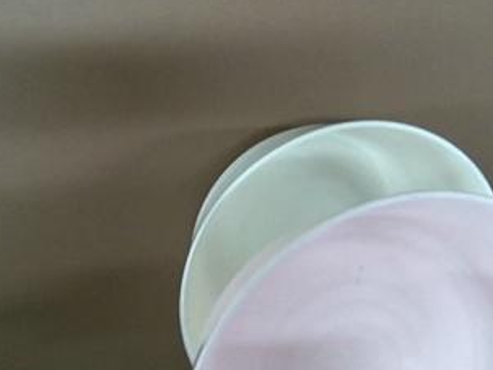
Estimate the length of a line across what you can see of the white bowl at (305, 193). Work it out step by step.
Real span ≈ 11.1 cm
Opposite edges: (183, 277), (437, 135)
Span in pixels = √((437 - 183)² + (277 - 135)²) = 291 px
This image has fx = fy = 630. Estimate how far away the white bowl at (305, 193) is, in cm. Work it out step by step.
Distance from the camera = focal length × real span / span in pixels = 630 × 11.1 / 291 = 24.0 cm
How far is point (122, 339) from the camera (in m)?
0.255
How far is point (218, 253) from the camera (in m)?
0.243
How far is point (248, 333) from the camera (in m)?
0.194
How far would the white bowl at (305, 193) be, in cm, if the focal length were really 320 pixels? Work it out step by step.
Distance from the camera = focal length × real span / span in pixels = 320 × 11.1 / 291 = 12.2 cm
